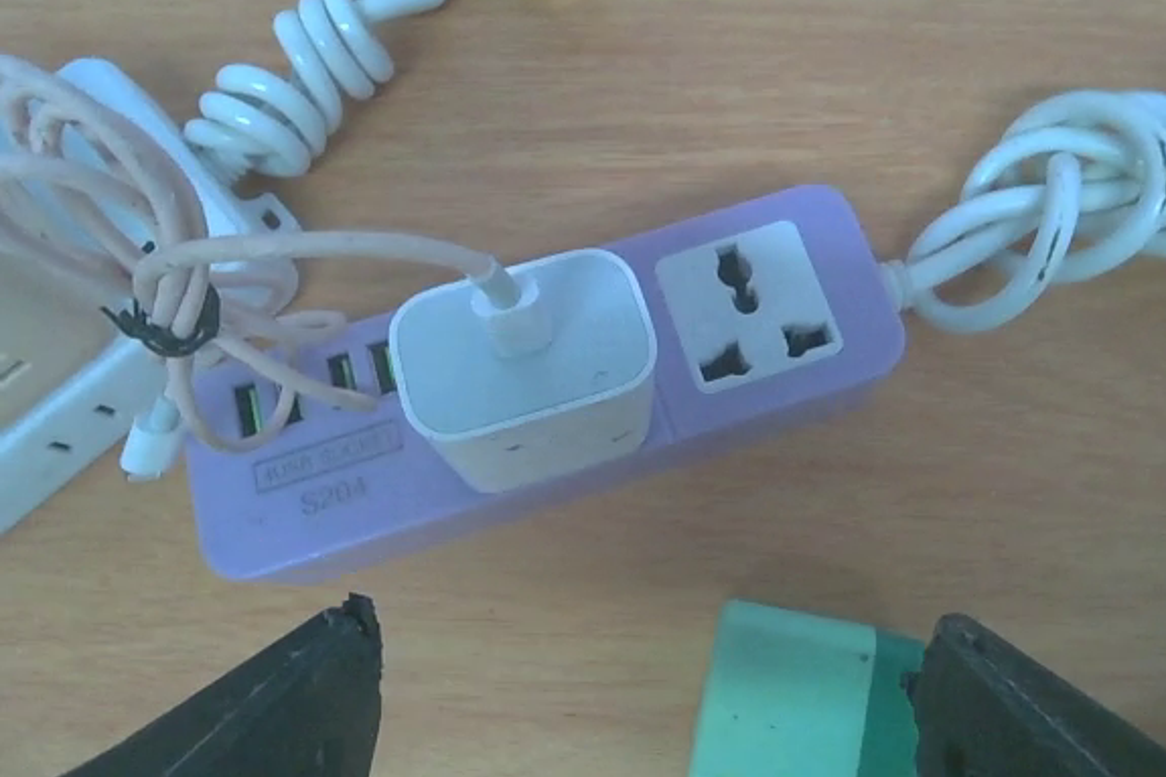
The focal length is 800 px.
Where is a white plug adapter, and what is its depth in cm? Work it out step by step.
Location: (516, 414)
Opposite edges: (404, 408), (656, 337)
Apparent size = √((656 - 404)² + (408 - 337)²) = 262 px
True size ≈ 4.2 cm
Distance = focal length · true size / apparent size = 800 · 4.2 / 262 = 12.8 cm
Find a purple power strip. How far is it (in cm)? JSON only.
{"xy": [349, 491], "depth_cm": 16.8}
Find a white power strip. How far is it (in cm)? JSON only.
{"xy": [84, 414], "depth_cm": 18.3}
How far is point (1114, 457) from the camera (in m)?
0.195
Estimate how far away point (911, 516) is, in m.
0.192
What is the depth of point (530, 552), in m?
0.193
